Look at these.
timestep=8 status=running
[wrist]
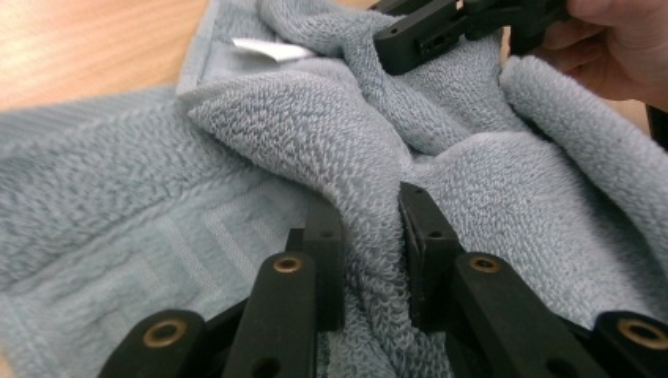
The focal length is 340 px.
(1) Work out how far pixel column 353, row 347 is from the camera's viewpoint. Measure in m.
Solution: 0.079 metres
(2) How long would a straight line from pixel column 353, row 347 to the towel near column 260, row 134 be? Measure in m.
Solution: 0.062 metres
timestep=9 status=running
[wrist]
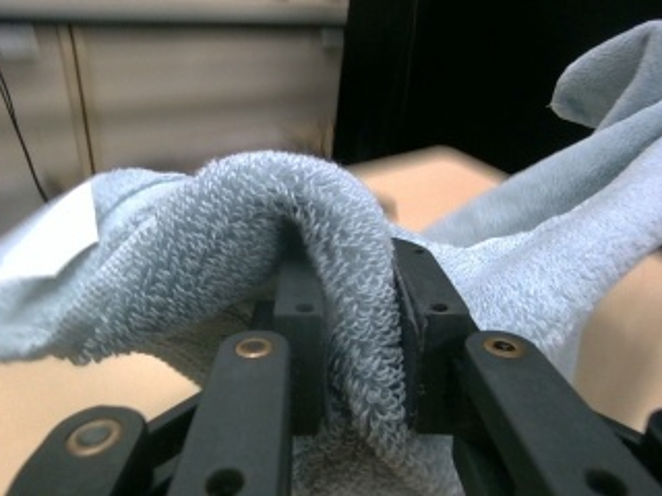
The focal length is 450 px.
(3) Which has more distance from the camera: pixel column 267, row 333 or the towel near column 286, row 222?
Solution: The towel near column 286, row 222
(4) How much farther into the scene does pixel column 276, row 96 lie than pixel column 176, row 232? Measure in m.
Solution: 1.723 metres
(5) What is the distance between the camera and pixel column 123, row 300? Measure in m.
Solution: 0.100 metres
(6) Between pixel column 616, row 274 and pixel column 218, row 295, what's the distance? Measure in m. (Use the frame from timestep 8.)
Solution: 0.114 metres
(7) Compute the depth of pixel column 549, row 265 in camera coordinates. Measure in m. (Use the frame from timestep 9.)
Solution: 0.120 metres
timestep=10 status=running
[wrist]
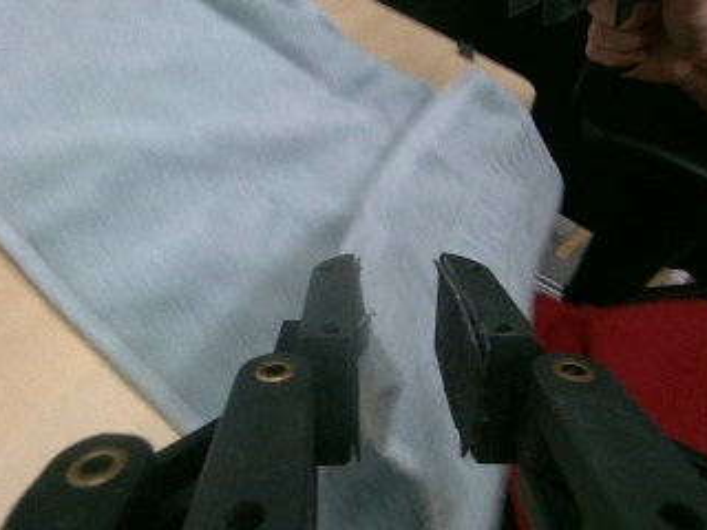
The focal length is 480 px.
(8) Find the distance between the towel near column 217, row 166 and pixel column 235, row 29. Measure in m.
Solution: 0.158 metres
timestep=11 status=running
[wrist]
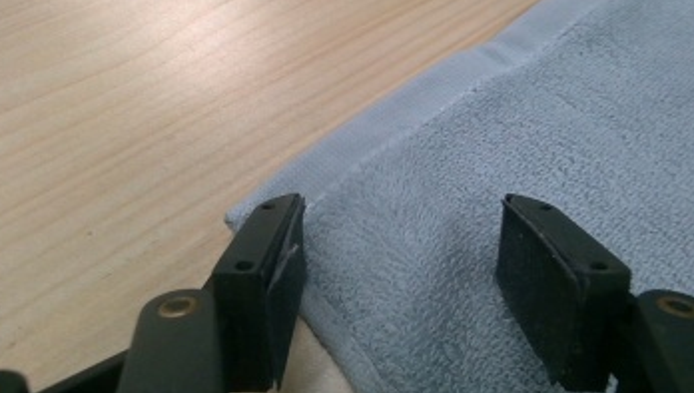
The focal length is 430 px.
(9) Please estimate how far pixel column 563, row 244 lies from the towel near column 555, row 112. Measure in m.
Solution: 0.075 metres
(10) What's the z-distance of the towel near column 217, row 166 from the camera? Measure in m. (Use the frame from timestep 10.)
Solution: 0.255 metres
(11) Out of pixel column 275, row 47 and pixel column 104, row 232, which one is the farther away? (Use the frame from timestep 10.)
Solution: Pixel column 275, row 47
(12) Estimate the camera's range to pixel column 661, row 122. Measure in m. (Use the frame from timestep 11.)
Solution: 0.135 metres
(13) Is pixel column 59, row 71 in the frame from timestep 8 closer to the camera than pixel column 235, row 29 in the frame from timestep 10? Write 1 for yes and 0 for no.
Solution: 1
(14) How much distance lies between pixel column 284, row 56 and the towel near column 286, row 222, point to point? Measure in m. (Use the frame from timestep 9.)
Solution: 1.815 metres
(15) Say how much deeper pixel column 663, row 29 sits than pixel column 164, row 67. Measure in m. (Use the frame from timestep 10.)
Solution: 0.055 metres
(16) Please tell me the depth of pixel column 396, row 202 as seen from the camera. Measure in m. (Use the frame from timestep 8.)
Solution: 0.091 metres
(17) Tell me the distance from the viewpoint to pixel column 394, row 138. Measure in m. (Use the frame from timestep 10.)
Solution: 0.326 metres
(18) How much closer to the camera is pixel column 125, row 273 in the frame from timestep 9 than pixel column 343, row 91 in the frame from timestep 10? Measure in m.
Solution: 0.244 metres
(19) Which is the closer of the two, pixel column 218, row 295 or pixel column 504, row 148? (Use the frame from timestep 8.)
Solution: Pixel column 218, row 295
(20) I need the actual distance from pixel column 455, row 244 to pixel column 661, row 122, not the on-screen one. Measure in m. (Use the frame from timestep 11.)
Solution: 0.090 metres
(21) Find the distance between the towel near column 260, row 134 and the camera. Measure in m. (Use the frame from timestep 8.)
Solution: 0.099 metres
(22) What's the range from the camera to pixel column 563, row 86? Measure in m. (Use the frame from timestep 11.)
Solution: 0.144 metres
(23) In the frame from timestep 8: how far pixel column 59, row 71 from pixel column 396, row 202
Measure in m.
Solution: 0.142 metres
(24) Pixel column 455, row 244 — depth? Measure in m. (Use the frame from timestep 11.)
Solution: 0.100 metres
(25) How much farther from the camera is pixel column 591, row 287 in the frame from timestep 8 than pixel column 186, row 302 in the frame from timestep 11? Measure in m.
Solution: 0.026 metres
